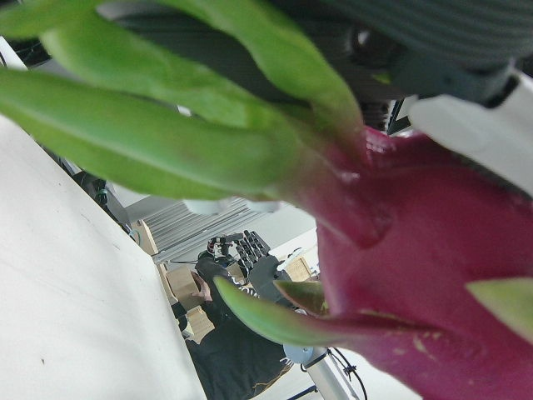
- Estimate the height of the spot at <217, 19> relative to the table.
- about 0.289 meters
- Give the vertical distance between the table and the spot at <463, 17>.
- about 0.323 meters
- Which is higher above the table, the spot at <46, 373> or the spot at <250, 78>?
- the spot at <250, 78>
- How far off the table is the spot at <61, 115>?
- about 0.250 meters
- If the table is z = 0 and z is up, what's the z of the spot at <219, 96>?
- about 0.284 meters
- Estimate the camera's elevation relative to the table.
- about 0.268 meters
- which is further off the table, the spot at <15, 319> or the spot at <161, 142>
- the spot at <161, 142>
